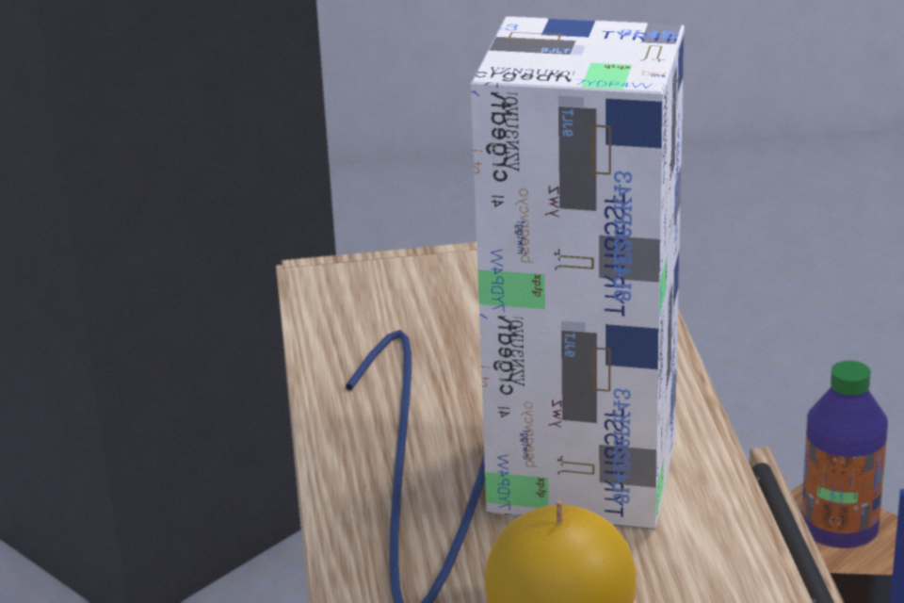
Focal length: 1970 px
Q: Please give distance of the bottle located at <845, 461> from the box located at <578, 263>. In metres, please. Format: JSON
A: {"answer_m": 0.76}
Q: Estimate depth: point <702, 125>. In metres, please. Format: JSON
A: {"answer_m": 4.27}
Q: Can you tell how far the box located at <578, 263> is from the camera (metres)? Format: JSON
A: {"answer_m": 0.82}
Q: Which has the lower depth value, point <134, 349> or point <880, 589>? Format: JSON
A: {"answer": "point <880, 589>"}
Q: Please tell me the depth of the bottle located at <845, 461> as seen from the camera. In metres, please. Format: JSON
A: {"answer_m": 1.52}
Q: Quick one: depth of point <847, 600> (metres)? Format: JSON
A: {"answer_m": 1.49}
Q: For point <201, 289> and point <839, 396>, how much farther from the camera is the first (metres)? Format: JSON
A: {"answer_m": 1.27}
